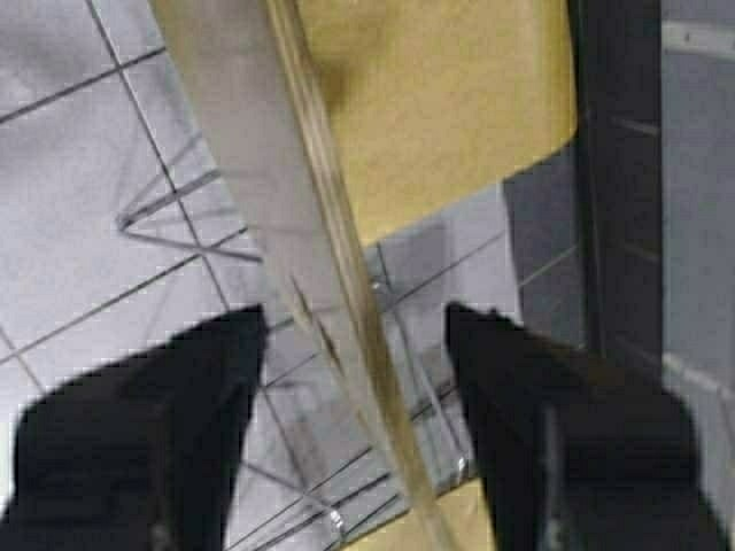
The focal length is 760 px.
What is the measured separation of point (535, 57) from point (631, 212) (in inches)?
33.22

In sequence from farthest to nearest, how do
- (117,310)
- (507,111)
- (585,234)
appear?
(585,234)
(117,310)
(507,111)

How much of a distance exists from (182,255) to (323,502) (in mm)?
516

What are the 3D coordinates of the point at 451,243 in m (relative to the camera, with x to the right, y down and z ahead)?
(0.142, -0.091, 1.276)

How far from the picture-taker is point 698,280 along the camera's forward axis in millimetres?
1436

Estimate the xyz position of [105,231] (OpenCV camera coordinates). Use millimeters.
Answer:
(-341, -87, 991)

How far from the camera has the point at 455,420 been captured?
1.449m

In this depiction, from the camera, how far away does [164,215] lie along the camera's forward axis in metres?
1.028

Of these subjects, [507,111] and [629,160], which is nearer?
[507,111]

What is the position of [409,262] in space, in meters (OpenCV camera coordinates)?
(0.069, -0.059, 1.245)

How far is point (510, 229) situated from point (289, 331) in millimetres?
447

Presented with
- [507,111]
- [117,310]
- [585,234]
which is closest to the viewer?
[507,111]

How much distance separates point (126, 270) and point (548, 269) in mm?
799

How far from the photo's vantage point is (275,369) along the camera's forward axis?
120.7 cm

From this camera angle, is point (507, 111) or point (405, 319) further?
point (405, 319)

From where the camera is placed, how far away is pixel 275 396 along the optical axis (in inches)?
48.24

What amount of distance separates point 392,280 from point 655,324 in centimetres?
66.6

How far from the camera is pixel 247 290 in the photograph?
1.122 metres

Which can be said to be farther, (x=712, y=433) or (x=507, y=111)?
(x=712, y=433)

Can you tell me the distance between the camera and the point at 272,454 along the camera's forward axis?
1.266 m

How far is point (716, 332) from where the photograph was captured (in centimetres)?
147.6

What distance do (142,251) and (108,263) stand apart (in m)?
0.048

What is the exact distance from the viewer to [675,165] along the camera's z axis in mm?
1333
